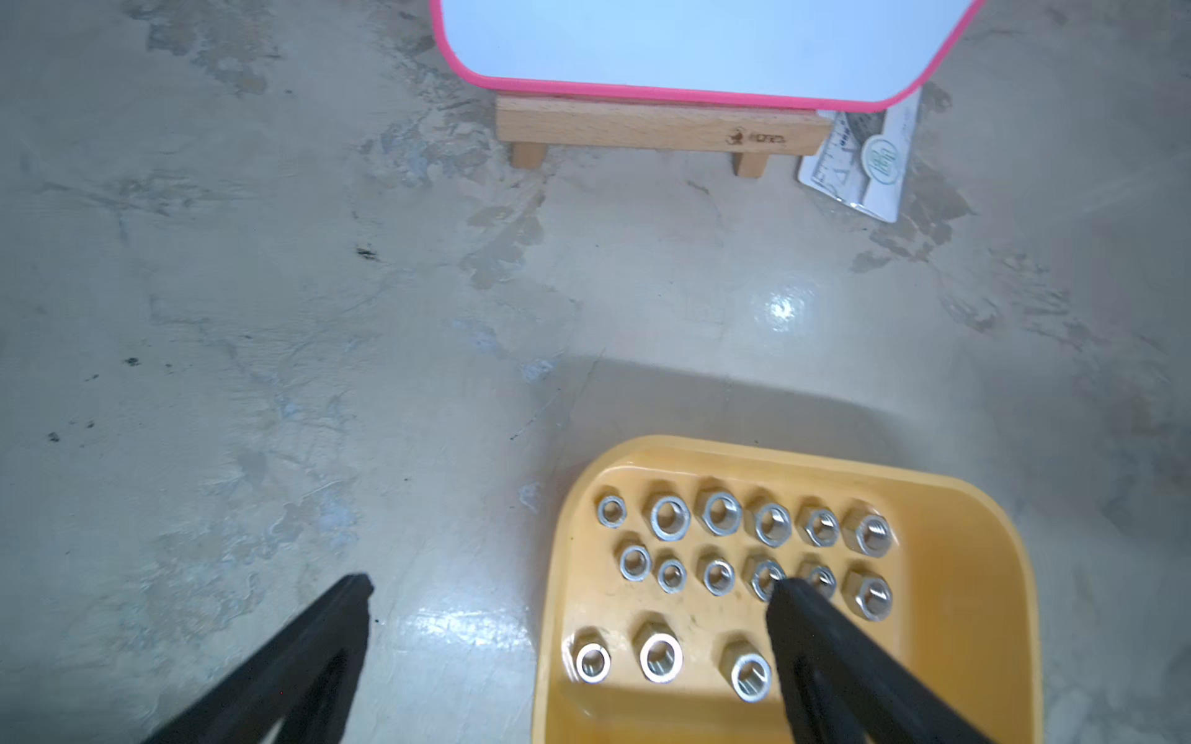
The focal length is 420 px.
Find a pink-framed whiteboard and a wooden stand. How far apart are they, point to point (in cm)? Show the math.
Pink-framed whiteboard: at (853, 55), depth ~ 21.4 cm
Wooden stand: at (535, 119), depth ~ 21.4 cm
Offset across the image ~ 16.7 cm
Depth offset = 21.4 - 21.4 = 0.0 cm
Straight-line distance = sqrt(offset across the image**2 + depth offset**2) = sqrt(16.7**2 + 0.0**2) = 16.7 cm
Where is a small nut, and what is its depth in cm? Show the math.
Pixel: (866, 590)
Opposite edges: (868, 573), (868, 620)
Apparent size = 620 - 573 = 47 px
Actual size ~ 2.7 cm
Distance = focal length * actual size / apparent size = 420 * 2.7 / 47 = 24.1 cm
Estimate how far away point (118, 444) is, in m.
0.22
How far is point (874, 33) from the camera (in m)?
0.21
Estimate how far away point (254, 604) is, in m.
0.22
